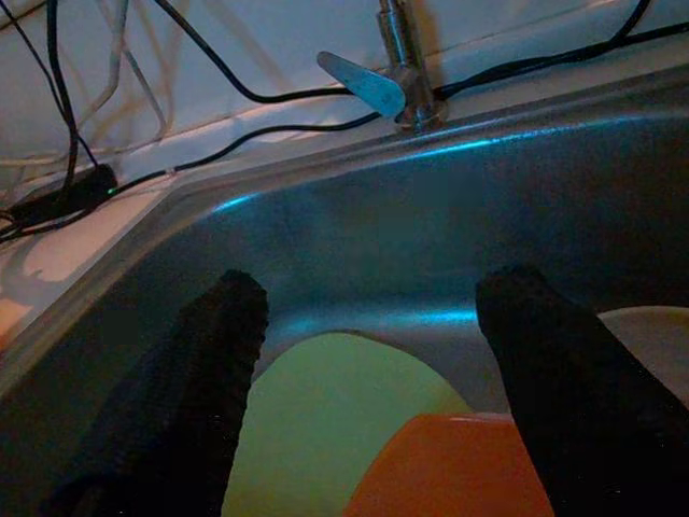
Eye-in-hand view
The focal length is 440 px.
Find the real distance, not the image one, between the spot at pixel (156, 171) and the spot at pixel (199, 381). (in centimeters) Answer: Close to 49.9 cm.
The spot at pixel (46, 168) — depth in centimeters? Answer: It's about 56.1 cm away.
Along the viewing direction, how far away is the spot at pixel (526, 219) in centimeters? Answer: The camera is 31.8 cm from the spot at pixel (526, 219).
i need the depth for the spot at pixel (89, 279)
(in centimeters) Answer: The depth is 35.6 cm.
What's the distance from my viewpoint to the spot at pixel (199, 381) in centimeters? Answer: Roughly 6.5 cm.
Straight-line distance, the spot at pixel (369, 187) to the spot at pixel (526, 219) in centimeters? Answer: I get 12.4 cm.
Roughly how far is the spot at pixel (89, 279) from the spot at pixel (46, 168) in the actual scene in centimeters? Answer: Around 30.4 cm.
